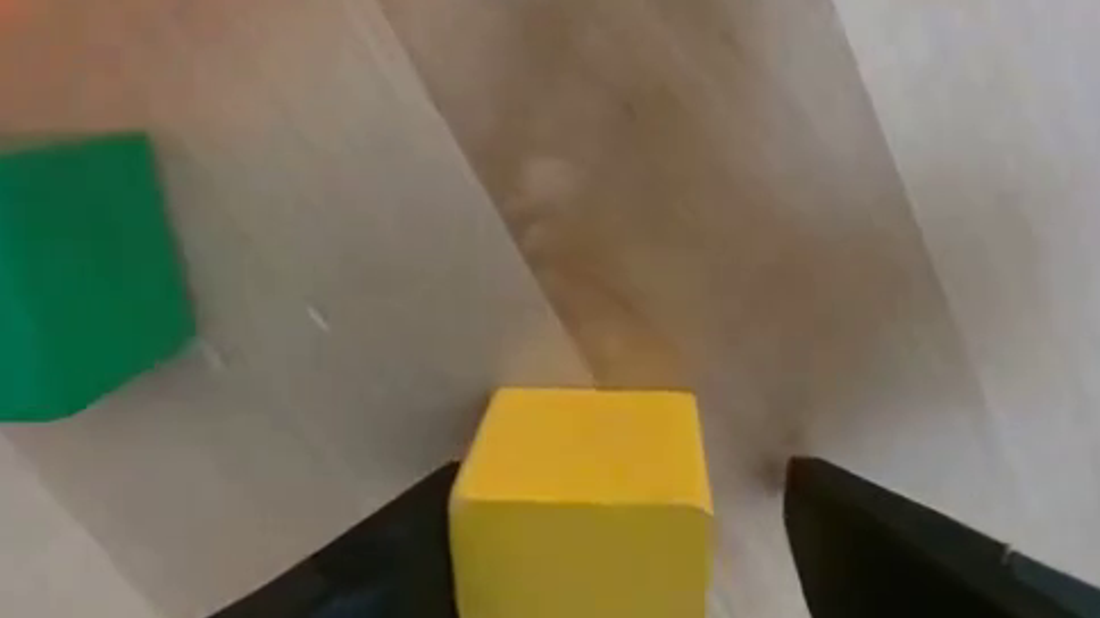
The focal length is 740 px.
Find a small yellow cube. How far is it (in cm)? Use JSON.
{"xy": [582, 535], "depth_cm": 8.2}
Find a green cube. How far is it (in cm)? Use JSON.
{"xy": [7, 280], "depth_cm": 7.8}
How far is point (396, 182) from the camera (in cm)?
9.8
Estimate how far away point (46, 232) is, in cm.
8.2
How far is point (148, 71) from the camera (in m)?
0.096
